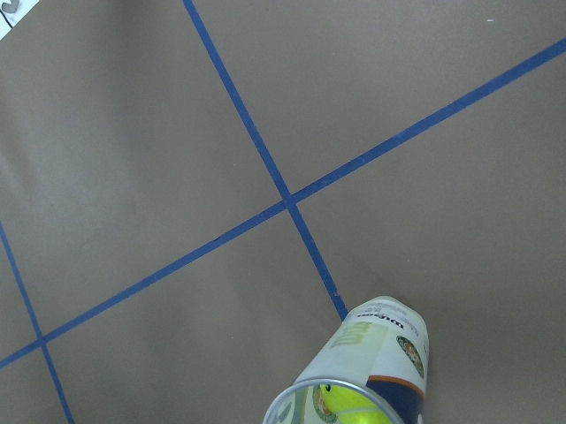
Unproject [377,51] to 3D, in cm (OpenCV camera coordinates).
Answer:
(8.9, -15.0, 38.5)

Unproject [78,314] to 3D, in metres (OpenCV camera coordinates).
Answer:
(-0.264, 0.133, 0.524)

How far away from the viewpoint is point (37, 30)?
1.773 feet

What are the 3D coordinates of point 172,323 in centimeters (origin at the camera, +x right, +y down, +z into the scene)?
(-12.9, 13.1, 47.2)

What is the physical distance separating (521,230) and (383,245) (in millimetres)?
116

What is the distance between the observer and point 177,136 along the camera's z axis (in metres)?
0.465

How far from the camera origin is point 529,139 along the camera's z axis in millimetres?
342

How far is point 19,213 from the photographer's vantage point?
1.835ft

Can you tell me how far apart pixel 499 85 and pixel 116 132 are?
16.35 inches

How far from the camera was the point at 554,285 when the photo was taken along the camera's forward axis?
13.24 inches

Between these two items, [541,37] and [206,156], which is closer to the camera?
[541,37]

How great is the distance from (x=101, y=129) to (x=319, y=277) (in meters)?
0.325

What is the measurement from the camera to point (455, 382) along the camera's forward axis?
1.197 ft

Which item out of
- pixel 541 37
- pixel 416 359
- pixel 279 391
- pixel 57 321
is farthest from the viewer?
pixel 57 321

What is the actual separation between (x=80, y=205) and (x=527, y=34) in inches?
20.27

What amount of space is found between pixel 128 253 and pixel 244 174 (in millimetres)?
181

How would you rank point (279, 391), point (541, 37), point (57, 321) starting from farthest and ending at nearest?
point (57, 321) → point (279, 391) → point (541, 37)

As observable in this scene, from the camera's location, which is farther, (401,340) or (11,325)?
(11,325)

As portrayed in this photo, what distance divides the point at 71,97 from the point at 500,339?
553 mm

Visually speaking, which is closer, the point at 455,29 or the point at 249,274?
the point at 455,29

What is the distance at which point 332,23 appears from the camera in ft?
1.308

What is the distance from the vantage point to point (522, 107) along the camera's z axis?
0.343m

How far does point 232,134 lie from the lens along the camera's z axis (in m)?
0.440
